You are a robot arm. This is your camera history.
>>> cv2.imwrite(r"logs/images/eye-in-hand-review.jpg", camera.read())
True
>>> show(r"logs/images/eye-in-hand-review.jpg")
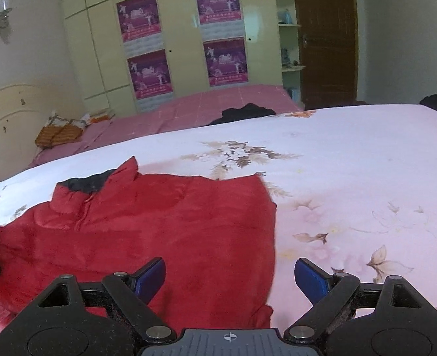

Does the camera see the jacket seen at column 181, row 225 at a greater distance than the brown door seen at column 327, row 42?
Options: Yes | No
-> No
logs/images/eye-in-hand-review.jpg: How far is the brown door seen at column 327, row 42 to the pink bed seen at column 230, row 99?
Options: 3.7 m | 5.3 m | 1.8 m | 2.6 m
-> 1.8 m
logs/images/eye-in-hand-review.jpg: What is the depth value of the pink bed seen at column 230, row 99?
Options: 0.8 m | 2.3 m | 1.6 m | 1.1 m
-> 1.6 m
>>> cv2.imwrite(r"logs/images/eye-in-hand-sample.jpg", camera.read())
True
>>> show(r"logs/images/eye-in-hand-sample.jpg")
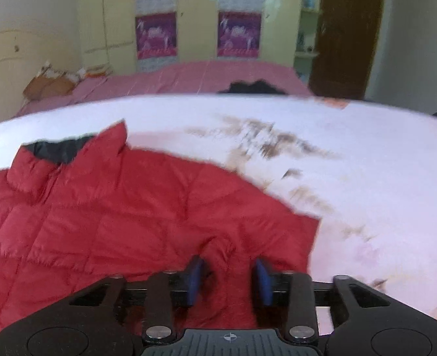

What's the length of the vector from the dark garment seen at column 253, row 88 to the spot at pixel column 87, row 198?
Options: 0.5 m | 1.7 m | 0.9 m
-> 0.9 m
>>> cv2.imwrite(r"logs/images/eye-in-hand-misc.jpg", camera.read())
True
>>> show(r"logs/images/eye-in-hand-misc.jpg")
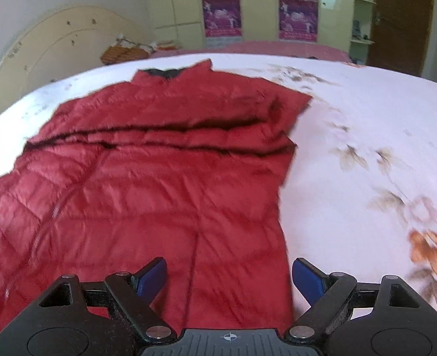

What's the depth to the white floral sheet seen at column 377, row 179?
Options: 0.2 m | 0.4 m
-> 0.2 m
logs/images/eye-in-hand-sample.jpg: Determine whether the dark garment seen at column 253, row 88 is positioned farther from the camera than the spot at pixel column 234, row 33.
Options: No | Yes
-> No
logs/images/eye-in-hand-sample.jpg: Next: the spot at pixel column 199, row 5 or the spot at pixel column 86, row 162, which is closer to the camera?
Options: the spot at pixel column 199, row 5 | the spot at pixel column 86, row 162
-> the spot at pixel column 86, row 162
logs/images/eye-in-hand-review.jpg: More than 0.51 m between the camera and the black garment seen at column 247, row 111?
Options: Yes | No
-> Yes
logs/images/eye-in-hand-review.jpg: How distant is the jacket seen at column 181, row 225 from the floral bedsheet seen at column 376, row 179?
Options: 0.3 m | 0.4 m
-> 0.3 m
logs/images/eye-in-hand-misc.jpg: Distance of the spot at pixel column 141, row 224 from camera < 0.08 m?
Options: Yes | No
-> No
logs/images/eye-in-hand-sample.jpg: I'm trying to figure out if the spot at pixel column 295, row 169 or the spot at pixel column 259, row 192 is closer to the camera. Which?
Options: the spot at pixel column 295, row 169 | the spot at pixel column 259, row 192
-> the spot at pixel column 259, row 192
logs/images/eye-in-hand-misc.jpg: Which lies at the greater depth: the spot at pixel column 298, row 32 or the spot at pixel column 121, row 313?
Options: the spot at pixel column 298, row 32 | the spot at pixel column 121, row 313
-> the spot at pixel column 298, row 32
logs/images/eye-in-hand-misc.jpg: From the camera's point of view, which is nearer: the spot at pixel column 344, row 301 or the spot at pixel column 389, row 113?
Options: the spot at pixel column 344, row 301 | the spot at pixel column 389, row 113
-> the spot at pixel column 344, row 301
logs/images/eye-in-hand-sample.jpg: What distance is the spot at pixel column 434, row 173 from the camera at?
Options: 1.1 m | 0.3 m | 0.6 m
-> 0.3 m
